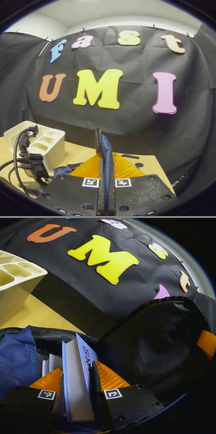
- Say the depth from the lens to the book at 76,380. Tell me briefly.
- Roughly 3.8 inches from the viewpoint.
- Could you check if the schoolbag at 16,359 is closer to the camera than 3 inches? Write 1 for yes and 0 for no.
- 0
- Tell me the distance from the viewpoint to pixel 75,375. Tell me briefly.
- Pixel 75,375 sits about 4.0 inches away.
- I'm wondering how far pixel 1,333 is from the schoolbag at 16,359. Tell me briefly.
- Roughly 2.9 inches.
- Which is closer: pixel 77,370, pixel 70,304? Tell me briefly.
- That would be pixel 77,370.
